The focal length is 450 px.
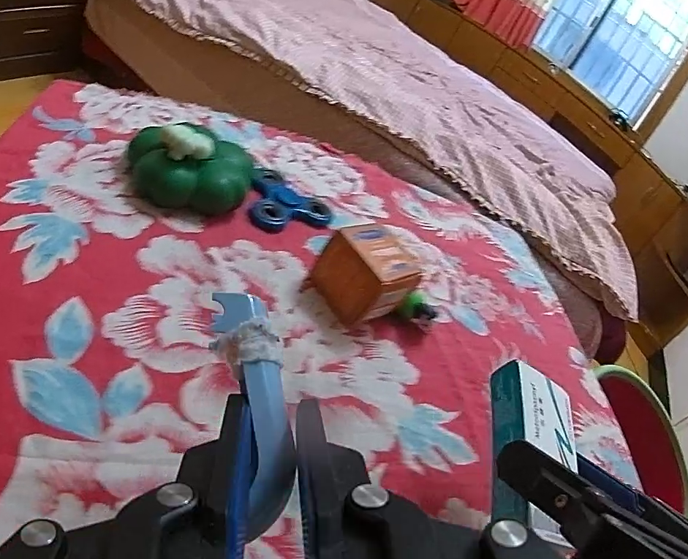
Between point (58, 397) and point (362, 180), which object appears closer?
point (58, 397)

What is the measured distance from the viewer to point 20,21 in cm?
104.9

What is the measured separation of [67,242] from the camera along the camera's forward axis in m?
0.218

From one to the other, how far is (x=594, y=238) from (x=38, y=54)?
5.941 ft

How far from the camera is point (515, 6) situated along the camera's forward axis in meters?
2.733

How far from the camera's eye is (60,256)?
210 millimetres

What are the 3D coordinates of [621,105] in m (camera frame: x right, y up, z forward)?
(2.258, 1.371, 2.892)

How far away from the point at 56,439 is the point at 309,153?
1.151ft

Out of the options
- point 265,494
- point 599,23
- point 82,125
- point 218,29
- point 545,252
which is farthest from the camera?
point 599,23

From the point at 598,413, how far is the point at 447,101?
1.128 metres

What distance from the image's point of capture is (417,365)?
288 mm

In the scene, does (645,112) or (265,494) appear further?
(645,112)

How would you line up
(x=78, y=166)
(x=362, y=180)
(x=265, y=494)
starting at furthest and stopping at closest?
(x=362, y=180) > (x=78, y=166) > (x=265, y=494)

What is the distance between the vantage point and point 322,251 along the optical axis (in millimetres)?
284

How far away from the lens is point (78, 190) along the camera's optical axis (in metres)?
0.250

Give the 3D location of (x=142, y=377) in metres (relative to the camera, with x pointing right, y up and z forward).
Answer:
(-0.092, -0.046, 0.190)

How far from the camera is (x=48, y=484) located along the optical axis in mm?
134

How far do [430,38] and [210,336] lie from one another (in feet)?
11.081

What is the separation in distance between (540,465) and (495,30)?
3498mm

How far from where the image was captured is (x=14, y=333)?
0.547 ft

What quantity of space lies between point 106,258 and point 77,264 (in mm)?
18

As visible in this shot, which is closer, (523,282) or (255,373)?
(255,373)

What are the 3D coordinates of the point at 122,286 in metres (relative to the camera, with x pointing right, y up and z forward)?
(-0.117, -0.003, 0.219)
